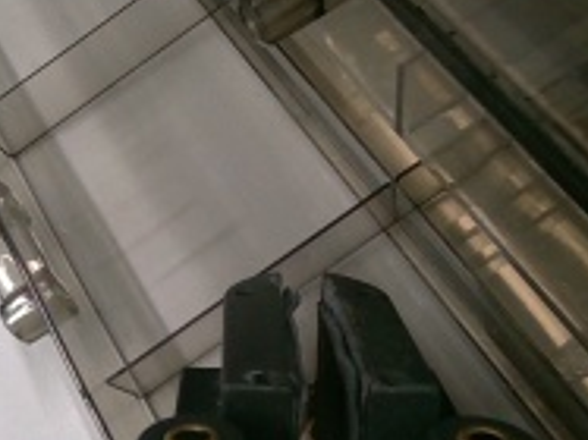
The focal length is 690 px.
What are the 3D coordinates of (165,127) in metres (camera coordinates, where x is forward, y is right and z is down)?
(0.165, -0.031, -0.022)

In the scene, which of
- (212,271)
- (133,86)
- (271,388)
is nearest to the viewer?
(271,388)

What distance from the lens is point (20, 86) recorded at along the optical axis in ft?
0.580

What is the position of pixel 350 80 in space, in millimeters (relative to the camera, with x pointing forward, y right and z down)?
(158, 12, -31)

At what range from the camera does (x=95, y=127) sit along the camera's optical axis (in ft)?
0.551

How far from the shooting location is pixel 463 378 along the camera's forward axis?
0.131m

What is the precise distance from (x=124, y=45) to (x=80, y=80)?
1.4 centimetres

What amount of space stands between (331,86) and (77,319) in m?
0.078

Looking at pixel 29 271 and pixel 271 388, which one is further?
pixel 29 271

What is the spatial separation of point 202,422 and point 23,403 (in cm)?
9.1

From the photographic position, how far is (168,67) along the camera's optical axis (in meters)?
0.172

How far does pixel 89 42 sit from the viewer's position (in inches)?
7.05

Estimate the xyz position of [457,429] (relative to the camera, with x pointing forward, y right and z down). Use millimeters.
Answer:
(70, 17, 22)

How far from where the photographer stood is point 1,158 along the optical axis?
0.159m

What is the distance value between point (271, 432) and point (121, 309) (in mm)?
84

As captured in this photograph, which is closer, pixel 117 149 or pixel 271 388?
pixel 271 388

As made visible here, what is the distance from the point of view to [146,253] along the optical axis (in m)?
0.152

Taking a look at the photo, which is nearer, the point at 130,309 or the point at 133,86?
the point at 130,309

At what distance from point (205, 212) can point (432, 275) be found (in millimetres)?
51

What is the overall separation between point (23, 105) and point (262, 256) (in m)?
0.078

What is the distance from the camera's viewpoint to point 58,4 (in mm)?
187

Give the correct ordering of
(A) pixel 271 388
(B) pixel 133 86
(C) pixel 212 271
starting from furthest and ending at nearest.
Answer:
1. (B) pixel 133 86
2. (C) pixel 212 271
3. (A) pixel 271 388

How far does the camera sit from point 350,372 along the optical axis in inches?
3.08
